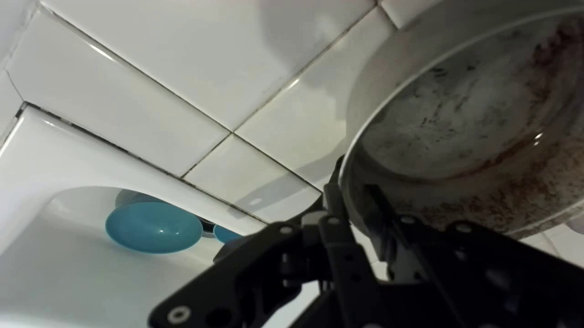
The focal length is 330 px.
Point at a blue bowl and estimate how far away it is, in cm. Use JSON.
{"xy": [155, 228], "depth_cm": 55.0}
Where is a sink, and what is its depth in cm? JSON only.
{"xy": [82, 155], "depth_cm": 21.0}
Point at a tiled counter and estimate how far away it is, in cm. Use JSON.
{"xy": [283, 127], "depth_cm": 21.4}
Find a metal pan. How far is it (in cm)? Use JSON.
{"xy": [456, 109], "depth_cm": 21.1}
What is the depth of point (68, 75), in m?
0.175
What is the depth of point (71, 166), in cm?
21.6
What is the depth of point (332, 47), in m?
0.177
